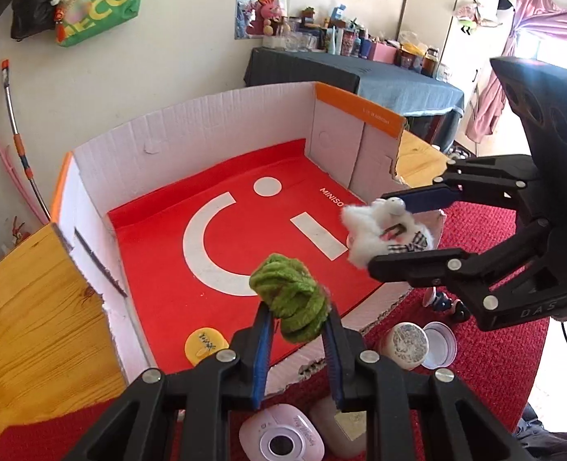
Operator: Point to a cardboard box. Format: JSON
Robot: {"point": [199, 143]}
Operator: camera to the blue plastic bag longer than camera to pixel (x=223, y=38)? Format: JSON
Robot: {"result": null}
Operator: Locate a green fuzzy scrunchie and estimate the distance from the camera (millimetres). Format: JSON
Robot: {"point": [291, 296], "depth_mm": 100}
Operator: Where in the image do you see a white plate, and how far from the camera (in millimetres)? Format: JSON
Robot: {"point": null, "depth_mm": null}
